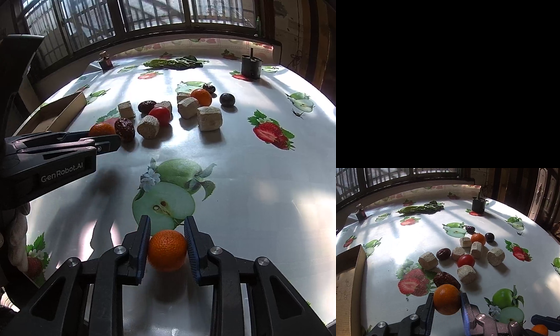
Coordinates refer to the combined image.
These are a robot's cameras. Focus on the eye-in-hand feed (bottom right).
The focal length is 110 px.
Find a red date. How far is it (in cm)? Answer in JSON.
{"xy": [446, 280], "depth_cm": 16.7}
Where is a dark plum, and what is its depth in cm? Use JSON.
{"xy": [489, 237], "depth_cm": 25.5}
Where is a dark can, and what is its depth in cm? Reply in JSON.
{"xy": [478, 205], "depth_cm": 38.2}
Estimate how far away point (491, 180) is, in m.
1.027
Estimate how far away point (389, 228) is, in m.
0.316
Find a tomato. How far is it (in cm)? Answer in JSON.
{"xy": [466, 260], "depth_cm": 18.8}
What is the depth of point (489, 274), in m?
0.198
